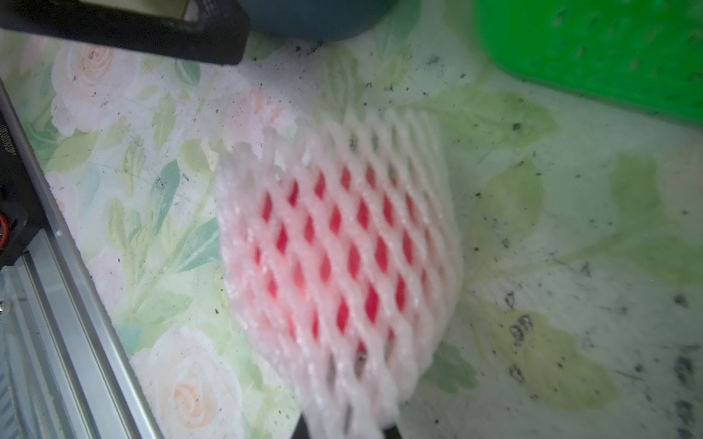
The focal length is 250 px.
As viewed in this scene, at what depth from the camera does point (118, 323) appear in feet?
0.549

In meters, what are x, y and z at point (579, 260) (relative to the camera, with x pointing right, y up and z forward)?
(0.097, -0.012, 0.101)

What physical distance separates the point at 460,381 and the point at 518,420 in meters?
0.025

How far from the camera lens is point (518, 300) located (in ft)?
0.347

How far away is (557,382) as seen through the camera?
0.099 meters

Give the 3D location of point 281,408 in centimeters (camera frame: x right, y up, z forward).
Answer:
(-3.3, -8.8, 12.9)

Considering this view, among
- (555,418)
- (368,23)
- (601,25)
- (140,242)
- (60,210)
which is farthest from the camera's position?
(60,210)

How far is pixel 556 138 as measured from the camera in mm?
108

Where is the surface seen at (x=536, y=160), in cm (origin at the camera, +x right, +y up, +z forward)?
(8.5, 2.9, 10.9)

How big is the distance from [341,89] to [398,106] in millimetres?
35

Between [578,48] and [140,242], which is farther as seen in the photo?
[140,242]

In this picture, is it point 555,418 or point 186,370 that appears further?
point 186,370

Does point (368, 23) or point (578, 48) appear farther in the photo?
point (368, 23)

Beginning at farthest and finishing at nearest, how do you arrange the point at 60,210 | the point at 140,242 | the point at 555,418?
the point at 60,210 > the point at 140,242 > the point at 555,418

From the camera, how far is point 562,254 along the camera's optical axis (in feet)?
0.338

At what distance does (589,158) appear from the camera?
0.104 m

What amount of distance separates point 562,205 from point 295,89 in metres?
0.148

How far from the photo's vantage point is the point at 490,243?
0.364 ft

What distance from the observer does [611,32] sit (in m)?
0.074

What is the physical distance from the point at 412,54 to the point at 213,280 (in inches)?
6.47

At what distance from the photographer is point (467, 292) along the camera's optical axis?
11.1cm

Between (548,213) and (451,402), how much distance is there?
88 mm

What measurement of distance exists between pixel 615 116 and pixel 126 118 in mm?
295
